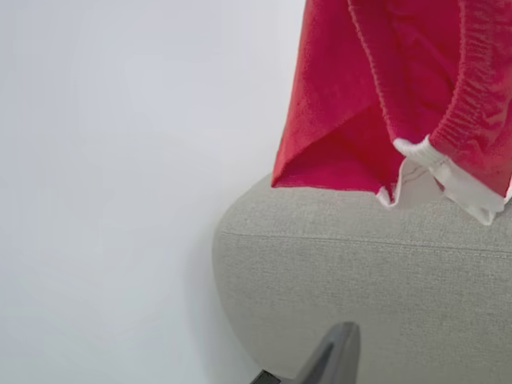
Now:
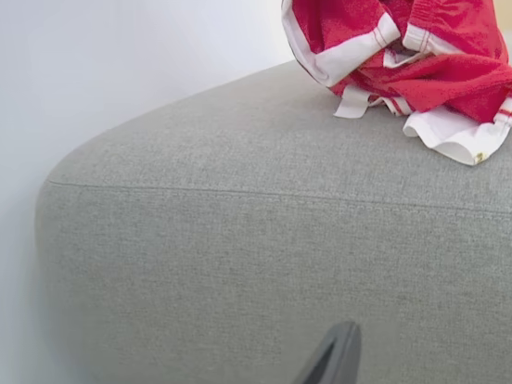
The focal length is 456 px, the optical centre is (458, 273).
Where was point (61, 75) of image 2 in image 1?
[221, 147]
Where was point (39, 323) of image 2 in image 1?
[220, 321]
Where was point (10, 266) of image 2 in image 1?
[200, 284]
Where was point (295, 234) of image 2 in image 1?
[370, 269]
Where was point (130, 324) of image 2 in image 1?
[274, 326]
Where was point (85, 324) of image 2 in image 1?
[247, 324]
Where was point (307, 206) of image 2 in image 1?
[377, 249]
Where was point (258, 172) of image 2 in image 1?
[346, 223]
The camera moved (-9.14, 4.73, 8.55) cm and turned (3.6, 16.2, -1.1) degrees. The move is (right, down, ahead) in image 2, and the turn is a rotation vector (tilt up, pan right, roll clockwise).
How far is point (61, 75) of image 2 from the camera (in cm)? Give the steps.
Same point in image 1: (221, 147)
Lens distortion: too large to triangulate
Depth ≈ 41.0 cm
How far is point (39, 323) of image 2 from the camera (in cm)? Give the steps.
Same point in image 1: (220, 321)
Lens distortion: too large to triangulate
Depth ≈ 42.2 cm
